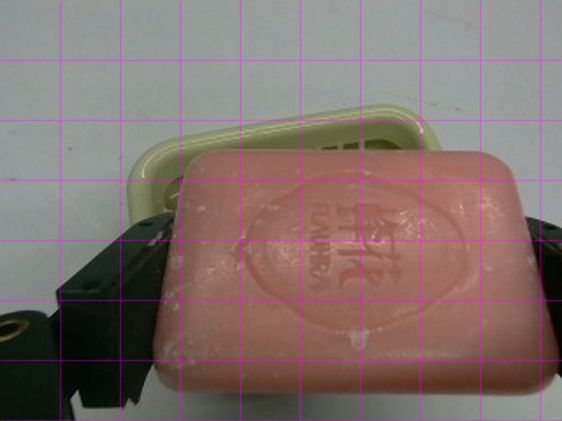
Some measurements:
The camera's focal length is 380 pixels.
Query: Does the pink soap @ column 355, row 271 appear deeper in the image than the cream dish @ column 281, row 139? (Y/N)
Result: N
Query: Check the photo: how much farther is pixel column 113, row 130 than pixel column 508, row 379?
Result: 127 millimetres
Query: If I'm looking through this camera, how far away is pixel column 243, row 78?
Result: 205 millimetres
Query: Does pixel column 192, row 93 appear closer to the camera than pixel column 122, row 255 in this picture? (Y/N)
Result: N
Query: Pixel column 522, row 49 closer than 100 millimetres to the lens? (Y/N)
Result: N
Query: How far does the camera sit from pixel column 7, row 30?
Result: 212 millimetres
